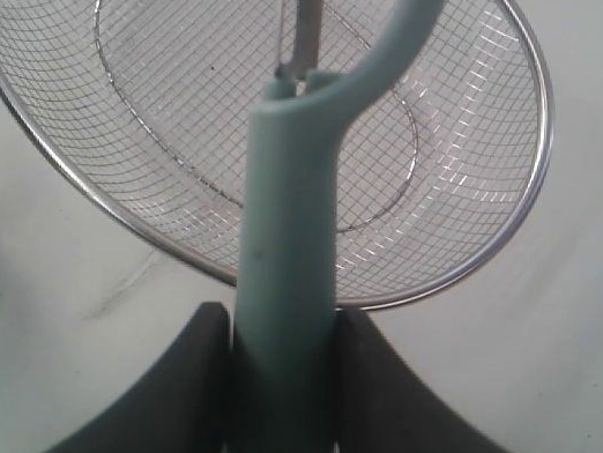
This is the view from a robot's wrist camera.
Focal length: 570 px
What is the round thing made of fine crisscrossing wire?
It is a metal wire mesh basket.
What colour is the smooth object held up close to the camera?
Muted teal green.
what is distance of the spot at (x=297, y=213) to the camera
10.4 centimetres.
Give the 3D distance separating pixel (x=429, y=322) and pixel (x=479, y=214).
6.5 centimetres.
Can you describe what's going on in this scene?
A smooth teal object with a curved upper part is right in front of the camera, between dark, blurry gripper fingers at the bottom edge. Behind it, a silver wire mesh basket with a round rim rests on a pale grey surface.
